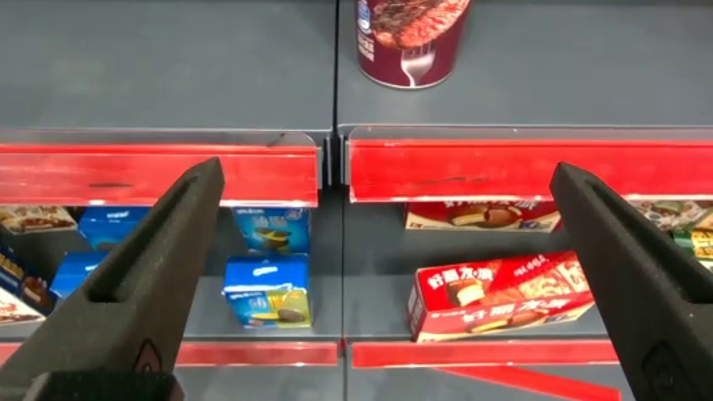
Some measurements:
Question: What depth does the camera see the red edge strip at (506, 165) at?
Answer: 29.1cm

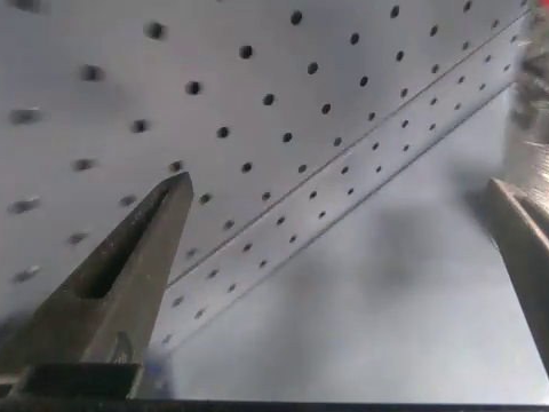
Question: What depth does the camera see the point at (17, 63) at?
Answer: 11.4cm

